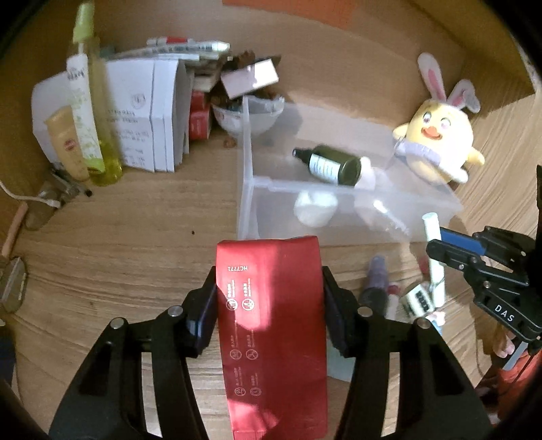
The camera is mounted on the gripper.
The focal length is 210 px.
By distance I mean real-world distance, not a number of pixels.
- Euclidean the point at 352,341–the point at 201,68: 26.7 cm.
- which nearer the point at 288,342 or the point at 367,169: The point at 288,342.
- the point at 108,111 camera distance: 15.2 cm.
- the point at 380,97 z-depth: 32.8 cm.
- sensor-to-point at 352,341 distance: 6.5 cm.
